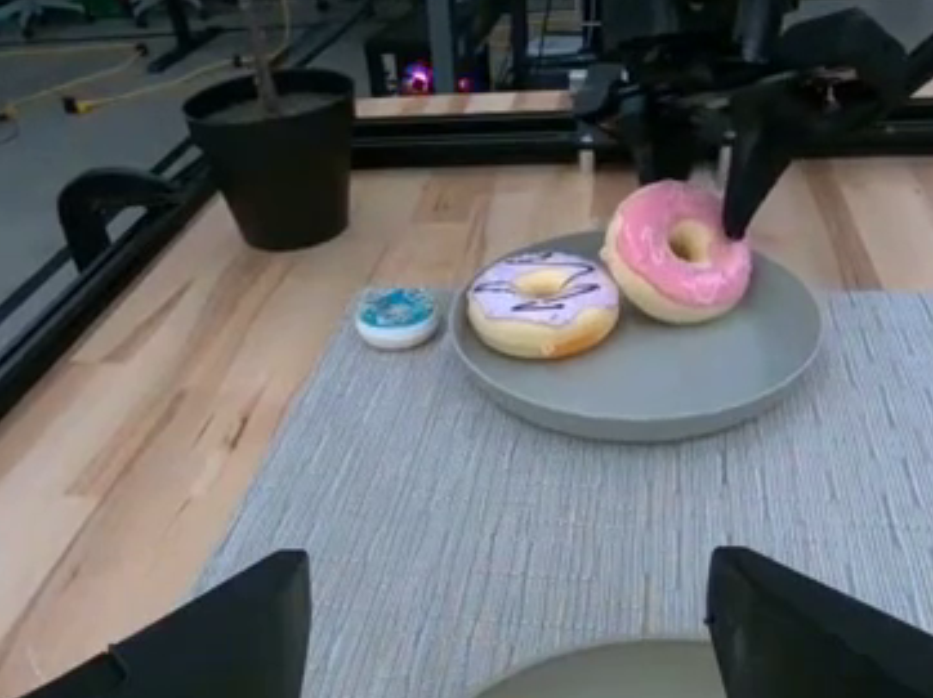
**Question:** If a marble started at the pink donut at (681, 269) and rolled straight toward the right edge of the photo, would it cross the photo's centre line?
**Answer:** no

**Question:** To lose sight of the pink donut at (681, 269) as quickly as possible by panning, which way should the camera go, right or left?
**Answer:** left

